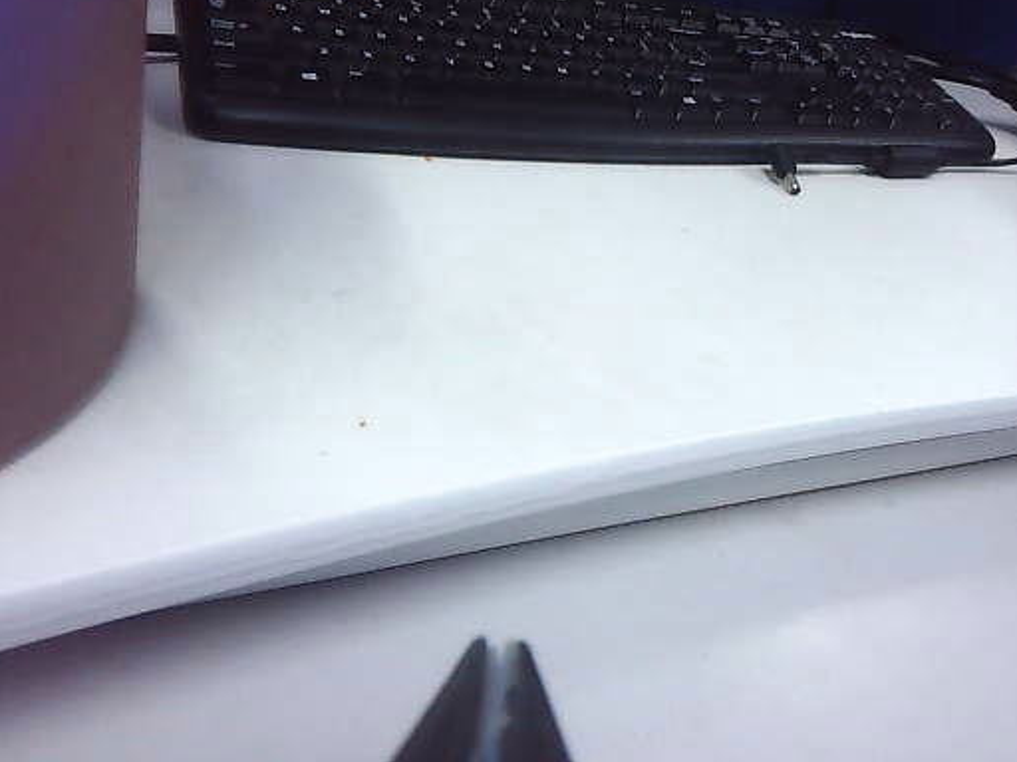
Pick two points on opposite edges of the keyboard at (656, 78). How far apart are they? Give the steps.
Real size ≈ 42.1 cm
Edges: (181, 42), (953, 102)
Size in pixels = √((953 − 181)² + (102 − 42)²) = 774 px
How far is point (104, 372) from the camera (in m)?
0.24
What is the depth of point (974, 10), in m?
0.81
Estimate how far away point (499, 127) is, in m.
0.41
